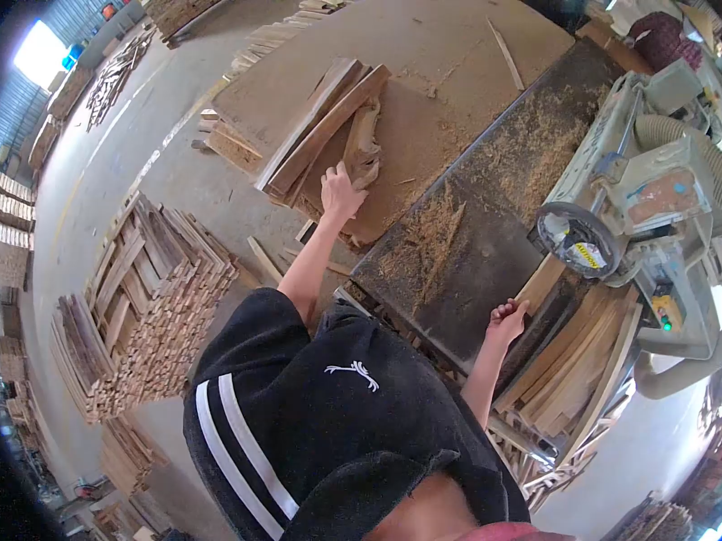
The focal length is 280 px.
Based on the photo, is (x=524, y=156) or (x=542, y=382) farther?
(x=524, y=156)

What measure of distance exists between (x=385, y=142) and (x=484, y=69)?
1.557ft

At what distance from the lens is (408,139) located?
2.201ft

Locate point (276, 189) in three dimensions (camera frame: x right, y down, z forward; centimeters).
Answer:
(-20.2, -18.8, 61.4)

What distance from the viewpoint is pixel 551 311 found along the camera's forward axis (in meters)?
0.556

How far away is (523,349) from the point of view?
1.840ft

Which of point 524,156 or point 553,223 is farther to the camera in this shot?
point 524,156

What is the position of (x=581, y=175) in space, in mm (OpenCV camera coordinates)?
(495, -217, 455)

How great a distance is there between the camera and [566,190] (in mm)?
484

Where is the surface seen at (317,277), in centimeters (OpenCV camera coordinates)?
(-7.5, 1.3, 47.5)

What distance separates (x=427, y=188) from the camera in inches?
25.71

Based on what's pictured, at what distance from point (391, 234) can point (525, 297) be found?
14.24 inches

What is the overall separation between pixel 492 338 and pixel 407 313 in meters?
0.201

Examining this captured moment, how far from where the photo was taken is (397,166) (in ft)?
2.184

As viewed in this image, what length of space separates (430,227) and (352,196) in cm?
19.7

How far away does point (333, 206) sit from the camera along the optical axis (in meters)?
0.558

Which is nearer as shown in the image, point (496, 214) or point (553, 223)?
point (553, 223)

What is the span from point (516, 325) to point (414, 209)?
1.195 feet

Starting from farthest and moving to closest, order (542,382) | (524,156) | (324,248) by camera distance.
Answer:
(524,156), (542,382), (324,248)

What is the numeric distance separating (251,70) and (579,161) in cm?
107.0

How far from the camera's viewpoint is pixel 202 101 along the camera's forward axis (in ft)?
4.971

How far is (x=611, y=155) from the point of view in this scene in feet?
1.291

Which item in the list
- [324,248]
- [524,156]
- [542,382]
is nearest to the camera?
[324,248]
